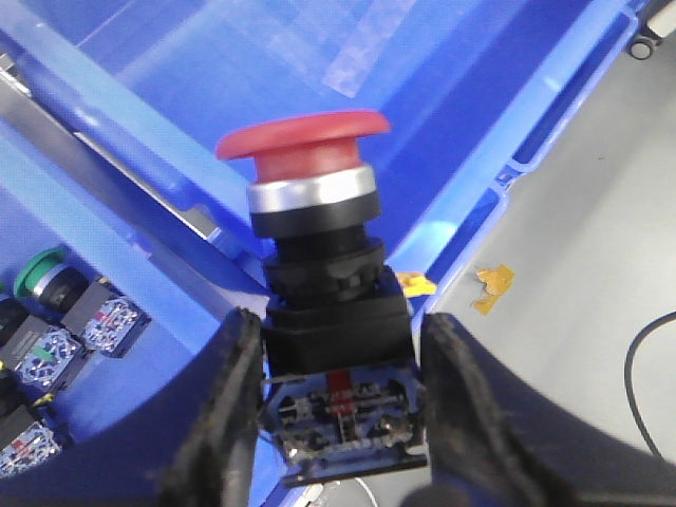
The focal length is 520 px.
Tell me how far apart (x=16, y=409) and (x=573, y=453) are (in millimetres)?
334

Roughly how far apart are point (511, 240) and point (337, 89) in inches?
33.15

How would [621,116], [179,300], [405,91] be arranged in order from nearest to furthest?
[179,300] < [405,91] < [621,116]

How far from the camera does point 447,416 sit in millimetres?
92

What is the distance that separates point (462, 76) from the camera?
1.490 ft

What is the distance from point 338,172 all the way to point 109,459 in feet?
0.223

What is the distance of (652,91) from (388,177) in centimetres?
121.1

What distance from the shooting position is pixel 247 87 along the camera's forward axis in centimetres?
42.1

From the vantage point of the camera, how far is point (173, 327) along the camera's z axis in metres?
0.222

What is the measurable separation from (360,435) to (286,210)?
0.050 meters

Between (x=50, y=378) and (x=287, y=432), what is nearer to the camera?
(x=287, y=432)

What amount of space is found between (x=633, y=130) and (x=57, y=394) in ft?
4.417

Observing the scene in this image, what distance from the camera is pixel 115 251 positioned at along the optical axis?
0.227m

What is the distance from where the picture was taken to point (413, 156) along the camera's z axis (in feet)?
1.401

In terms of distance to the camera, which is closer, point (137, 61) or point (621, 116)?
point (137, 61)

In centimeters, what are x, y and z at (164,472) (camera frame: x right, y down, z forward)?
(-1.9, 2.6, 5.7)

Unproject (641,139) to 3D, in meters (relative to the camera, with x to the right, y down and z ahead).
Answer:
(0.730, -0.222, 1.269)

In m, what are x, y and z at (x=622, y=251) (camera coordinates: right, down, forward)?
(0.627, 0.044, 1.162)

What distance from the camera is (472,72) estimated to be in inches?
17.92

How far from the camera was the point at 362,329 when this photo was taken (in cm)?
10.8

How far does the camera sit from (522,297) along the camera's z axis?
1.123 meters

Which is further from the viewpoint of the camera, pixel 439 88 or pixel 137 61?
pixel 439 88

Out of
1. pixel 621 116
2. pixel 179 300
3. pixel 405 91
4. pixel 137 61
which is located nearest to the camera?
pixel 179 300
